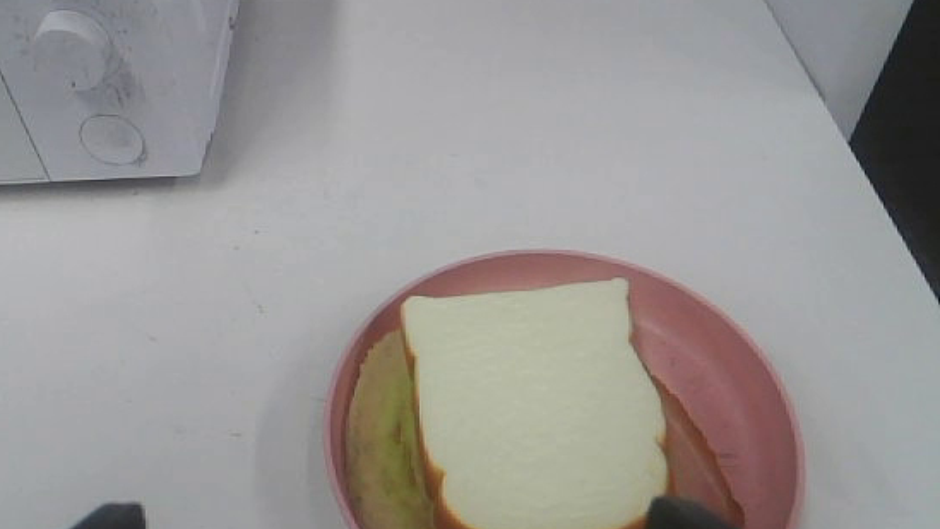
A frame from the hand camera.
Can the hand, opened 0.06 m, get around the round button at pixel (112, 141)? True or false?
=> true
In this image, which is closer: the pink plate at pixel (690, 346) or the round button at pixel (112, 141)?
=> pink plate
